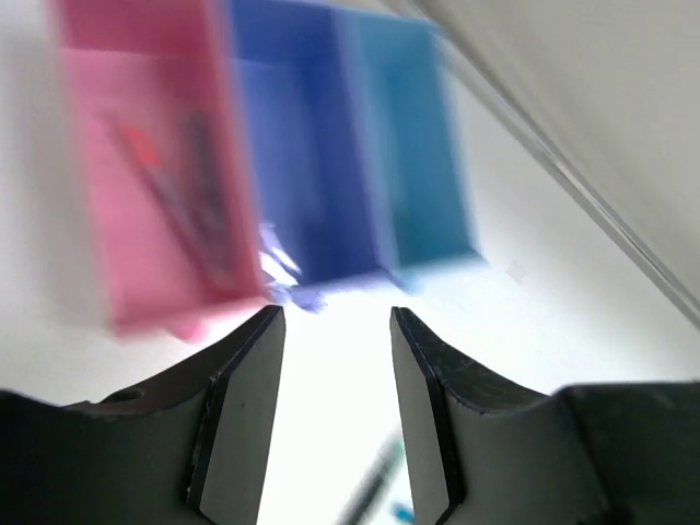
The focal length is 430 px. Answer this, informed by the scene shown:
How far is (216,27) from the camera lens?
217 mm

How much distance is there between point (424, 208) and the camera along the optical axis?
0.322 m

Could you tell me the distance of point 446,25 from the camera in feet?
1.364

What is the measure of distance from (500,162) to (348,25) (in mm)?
215

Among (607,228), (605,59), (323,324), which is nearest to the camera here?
(323,324)

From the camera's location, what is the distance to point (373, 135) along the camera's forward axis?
0.334m

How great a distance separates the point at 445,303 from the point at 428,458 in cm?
30.0

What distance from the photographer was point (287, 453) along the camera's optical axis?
0.953 feet

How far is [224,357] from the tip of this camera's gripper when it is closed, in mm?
58

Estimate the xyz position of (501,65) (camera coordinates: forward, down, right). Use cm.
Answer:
(42.9, -20.6, 15.0)

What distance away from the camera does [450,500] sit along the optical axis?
2.73 inches

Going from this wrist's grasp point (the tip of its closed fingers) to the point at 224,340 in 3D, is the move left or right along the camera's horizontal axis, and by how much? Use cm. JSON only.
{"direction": "left", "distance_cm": 2.7}

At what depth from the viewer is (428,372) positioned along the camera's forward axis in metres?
0.087

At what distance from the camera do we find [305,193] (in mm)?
308

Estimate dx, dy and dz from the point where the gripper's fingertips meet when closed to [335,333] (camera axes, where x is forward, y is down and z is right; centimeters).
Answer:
(16.6, 3.1, -0.7)

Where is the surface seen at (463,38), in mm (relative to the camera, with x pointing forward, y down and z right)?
(421, -228, 109)

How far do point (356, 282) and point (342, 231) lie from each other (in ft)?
0.193

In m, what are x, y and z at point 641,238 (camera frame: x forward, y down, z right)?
(0.538, -0.038, 0.366)

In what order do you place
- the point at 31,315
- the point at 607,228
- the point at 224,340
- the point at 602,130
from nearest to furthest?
1. the point at 224,340
2. the point at 31,315
3. the point at 602,130
4. the point at 607,228

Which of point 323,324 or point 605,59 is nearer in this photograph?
point 323,324

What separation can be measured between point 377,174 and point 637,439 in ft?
1.031

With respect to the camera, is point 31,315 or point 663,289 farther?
point 663,289

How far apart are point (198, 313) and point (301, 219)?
119mm

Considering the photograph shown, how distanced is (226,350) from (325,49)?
0.749ft

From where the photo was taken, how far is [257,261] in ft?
0.719

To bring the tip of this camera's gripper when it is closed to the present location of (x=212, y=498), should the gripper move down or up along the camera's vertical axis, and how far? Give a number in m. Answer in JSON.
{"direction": "down", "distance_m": 0.025}

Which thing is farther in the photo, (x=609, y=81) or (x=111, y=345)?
(x=609, y=81)
